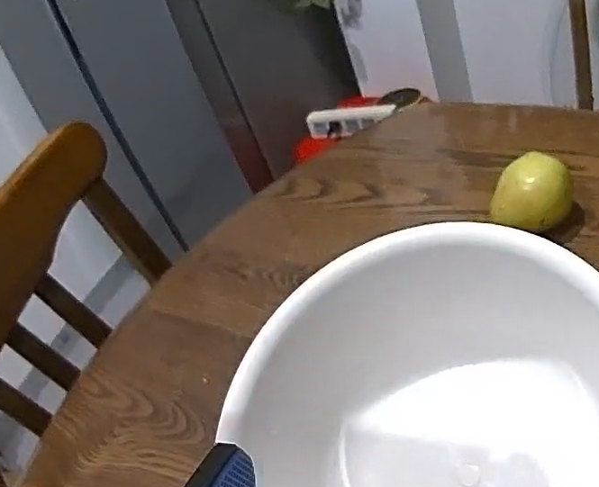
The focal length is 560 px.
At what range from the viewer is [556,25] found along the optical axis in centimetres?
116.7

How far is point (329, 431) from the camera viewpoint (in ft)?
0.526

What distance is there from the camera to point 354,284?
150 millimetres

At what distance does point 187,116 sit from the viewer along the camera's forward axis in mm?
1198

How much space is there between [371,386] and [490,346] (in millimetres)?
38

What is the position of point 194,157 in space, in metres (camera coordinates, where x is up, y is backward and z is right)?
(0.203, -1.291, -0.254)

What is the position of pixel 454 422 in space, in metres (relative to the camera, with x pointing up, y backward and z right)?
(-0.052, -0.149, 0.043)

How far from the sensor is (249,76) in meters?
1.200

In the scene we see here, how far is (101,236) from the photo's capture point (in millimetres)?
1850

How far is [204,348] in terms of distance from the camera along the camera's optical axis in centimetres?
42.4

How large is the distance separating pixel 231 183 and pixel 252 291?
86.0 centimetres

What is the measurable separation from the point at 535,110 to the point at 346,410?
44.1 centimetres

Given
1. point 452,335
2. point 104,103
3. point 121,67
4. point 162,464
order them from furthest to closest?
1. point 104,103
2. point 121,67
3. point 162,464
4. point 452,335

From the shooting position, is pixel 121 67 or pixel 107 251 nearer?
pixel 121 67

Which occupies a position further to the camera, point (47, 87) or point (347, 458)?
point (47, 87)

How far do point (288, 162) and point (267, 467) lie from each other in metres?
1.235

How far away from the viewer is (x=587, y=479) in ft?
0.378

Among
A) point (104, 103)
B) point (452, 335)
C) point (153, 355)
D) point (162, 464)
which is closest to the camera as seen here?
point (452, 335)

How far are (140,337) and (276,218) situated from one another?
0.536 ft

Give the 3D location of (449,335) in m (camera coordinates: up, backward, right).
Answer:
(-0.026, -0.151, 0.042)

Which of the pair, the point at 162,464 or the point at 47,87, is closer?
the point at 162,464

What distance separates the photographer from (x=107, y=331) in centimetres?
60.2

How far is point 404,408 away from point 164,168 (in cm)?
132.6
